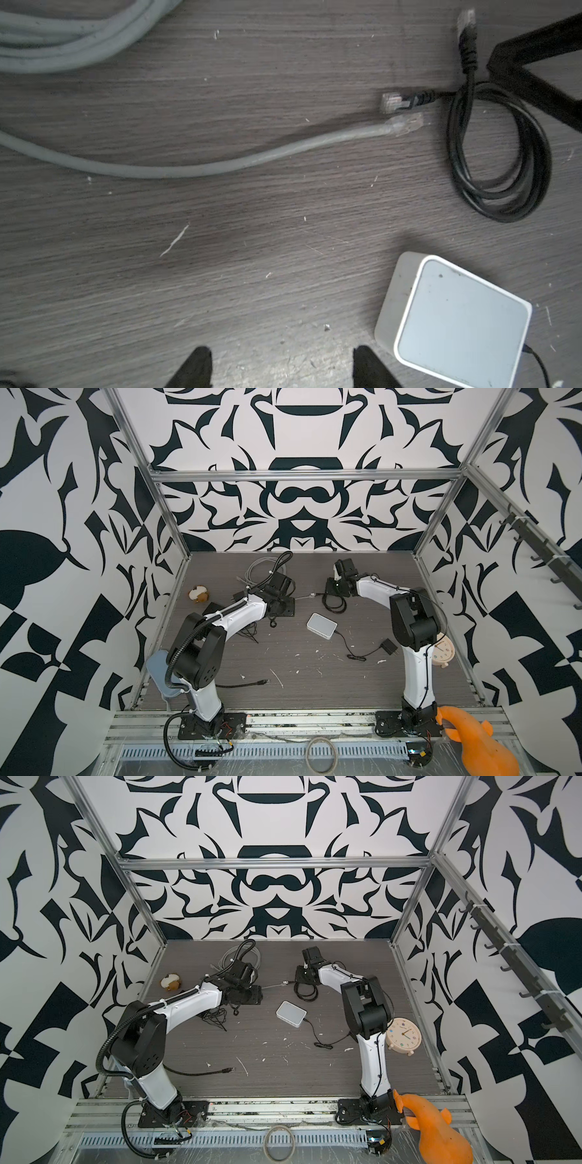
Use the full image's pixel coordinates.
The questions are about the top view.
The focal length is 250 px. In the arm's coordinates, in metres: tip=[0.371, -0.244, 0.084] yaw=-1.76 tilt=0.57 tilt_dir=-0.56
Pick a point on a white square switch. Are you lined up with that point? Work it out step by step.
White square switch: pixel (458, 326)
Spot straight below the gripper: (251, 309)
Gap right in the image ≈ 0.138 m
Gap up in the image ≈ -0.014 m
Image right, in the arm's axes = (cos(yaw), sin(yaw)) = (cos(-1.76), sin(-1.76)) = (-0.188, -0.982)
Image up, in the arm's axes = (-sin(yaw), cos(yaw)) = (0.982, -0.188)
Move = gap right × image right + gap up × image up = 0.138 × (-0.188, -0.982) + (-0.014) × (0.982, -0.188) = (-0.040, -0.133) m
Target = tip + move = (0.371, -0.244) + (-0.040, -0.133) = (0.331, -0.377) m
Length of the move = √((-0.040)² + (-0.133)²) = 0.139 m
Lined up (within 0.02 m)? 0.139 ≥ 0.02, so no
